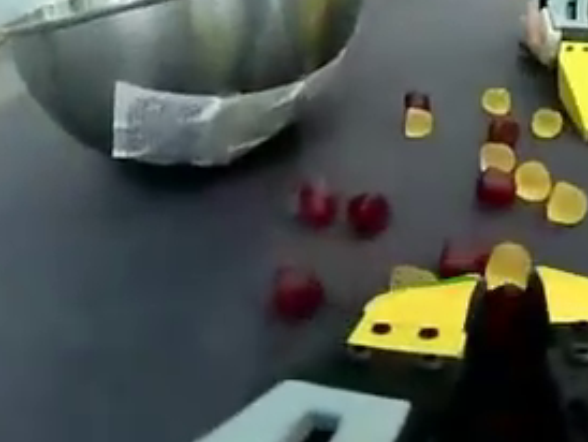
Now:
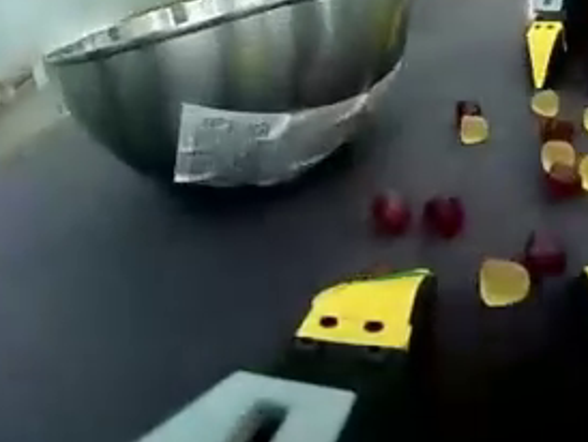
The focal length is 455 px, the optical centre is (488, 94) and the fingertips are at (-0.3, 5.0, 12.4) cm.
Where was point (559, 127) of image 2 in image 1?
[504, 128]
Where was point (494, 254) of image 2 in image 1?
[407, 259]
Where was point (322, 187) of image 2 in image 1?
[262, 171]
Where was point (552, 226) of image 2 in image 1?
[482, 231]
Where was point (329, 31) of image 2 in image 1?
[272, 13]
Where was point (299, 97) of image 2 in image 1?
[238, 80]
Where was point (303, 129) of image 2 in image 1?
[236, 113]
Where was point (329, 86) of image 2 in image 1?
[268, 71]
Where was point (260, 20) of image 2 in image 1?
out of view
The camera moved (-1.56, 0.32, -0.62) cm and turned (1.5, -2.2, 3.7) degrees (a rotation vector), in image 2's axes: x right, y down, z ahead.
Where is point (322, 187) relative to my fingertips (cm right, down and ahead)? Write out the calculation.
In image 1: (262, 171)
Lens distortion: too large to triangulate
Depth ≈ 20.4 cm
Right of the camera ≈ -7.9 cm
Down from the camera ≈ 4.4 cm
Offset = (right, down, depth) - fingertips = (-7.9, 4.4, 20.4) - (-0.3, 5.0, 12.4) = (-7.6, -0.6, 8.0) cm
Is that point where the fingertips would close? no
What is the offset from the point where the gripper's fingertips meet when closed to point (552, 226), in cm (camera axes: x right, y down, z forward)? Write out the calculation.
In image 1: (482, 231)
Lens distortion: small
With the camera's turn undone = (482, 231) rotated by (-1.5, 2.2, -3.7) degrees = (509, 244)
Parallax in x = 509 - 552 = -43 px
Pixels from centre = 509 - 488 = 21 px
Depth = (focal length * move right - pixels from centre * move ahead) / parallax = (455 * (-1.56) - 21 * (-0.62)) / (-43) = (-709.8 - (-13.02)) / (-43) = -696.78 / (-43) = 16.2 cm
Right of the camera ≈ 2.4 cm
Down from the camera ≈ 4.9 cm
Offset = (right, down, depth) - fingertips = (2.4, 4.9, 16.2) - (-0.3, 5.0, 12.4) = (2.7, -0.1, 3.8) cm
Is that point where the fingertips would close? no
